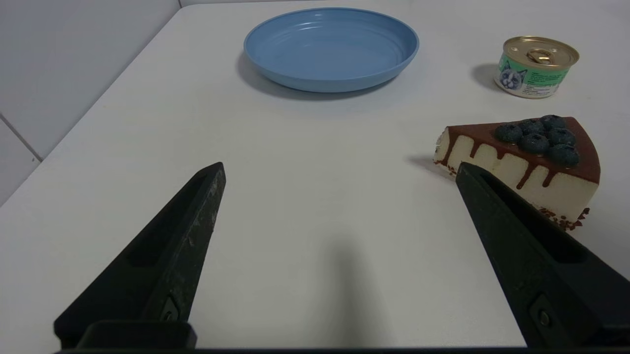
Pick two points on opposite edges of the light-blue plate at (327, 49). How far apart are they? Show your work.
Physical size: about 19.4 cm
Edges: (244, 49), (417, 49)
Size in the image = 417 - 244 = 173 px
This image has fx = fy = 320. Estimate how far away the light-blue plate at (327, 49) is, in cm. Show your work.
Distance from the camera = focal length * physical size / size in the image = 320 * 19.4 / 173 = 35.9 cm
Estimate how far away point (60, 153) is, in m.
0.277
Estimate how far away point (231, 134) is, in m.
0.287
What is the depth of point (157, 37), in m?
0.455
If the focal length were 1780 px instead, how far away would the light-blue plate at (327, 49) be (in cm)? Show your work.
Distance from the camera = focal length * physical size / size in the image = 1780 * 19.4 / 173 = 199.6 cm
